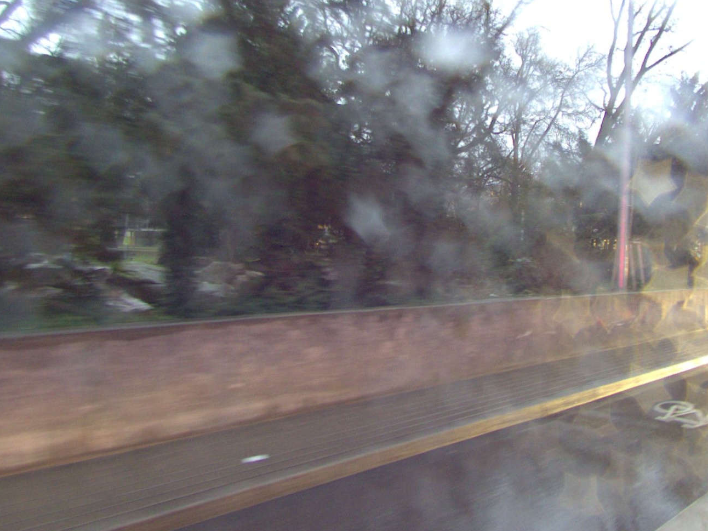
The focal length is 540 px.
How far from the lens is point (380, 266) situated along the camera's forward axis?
6832mm

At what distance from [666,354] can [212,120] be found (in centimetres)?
680

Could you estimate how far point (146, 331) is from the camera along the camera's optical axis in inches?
253

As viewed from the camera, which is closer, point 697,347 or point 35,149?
point 35,149

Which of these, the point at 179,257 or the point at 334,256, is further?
the point at 179,257

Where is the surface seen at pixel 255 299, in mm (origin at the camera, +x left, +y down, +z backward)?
(1082, 363, -6153)

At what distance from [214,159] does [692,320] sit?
8.64m

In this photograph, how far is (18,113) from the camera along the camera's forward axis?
5.64 m

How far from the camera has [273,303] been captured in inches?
242

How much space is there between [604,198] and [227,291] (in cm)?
1434

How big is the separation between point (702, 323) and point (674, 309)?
4.37ft

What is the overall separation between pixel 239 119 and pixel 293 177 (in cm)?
109

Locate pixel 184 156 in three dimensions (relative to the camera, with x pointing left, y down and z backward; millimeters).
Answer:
(1792, -1111, -5920)

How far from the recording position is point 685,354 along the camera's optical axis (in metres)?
7.44

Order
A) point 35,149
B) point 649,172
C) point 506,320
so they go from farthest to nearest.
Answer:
1. point 649,172
2. point 506,320
3. point 35,149

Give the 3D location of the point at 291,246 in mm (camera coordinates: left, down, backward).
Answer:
(722, -206, -6383)

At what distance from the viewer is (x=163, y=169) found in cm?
652

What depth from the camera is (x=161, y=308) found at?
22.5ft

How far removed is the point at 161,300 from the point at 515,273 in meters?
6.85

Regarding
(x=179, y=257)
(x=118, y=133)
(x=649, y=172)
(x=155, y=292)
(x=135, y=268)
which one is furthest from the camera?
(x=649, y=172)

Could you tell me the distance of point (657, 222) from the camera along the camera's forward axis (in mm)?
15785

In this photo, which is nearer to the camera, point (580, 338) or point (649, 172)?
point (580, 338)

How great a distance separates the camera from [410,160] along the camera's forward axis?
310 inches
